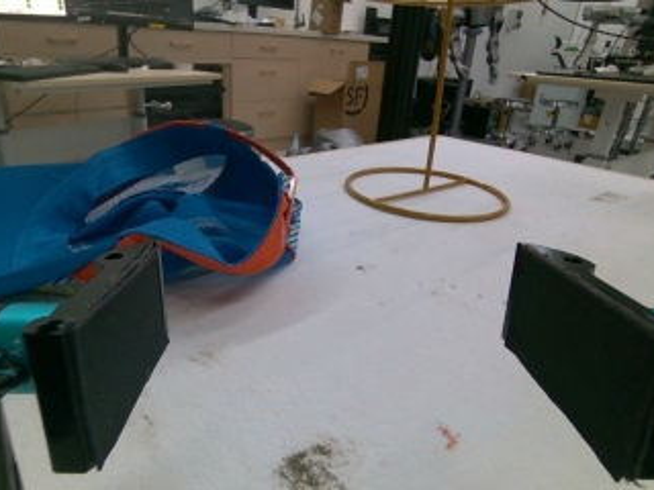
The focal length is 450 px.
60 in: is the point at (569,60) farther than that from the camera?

Yes

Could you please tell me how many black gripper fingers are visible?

Two gripper fingers.

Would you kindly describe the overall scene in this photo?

The photo shows a white tabletop with some dark smudges, a blue fabric item with orange edging on the left, and a gold-coloured metal stand with a round base. Two black gripper fingers reach in from the sides. Behind the table is a lab-like room with drawers, desks, a cardboard box and various equipment.

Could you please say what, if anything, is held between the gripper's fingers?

Nothing is held between the gripper's fingers, which are open.

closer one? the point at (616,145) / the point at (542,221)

The point at (542,221)

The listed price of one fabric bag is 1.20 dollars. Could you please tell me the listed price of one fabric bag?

1.20 dollars

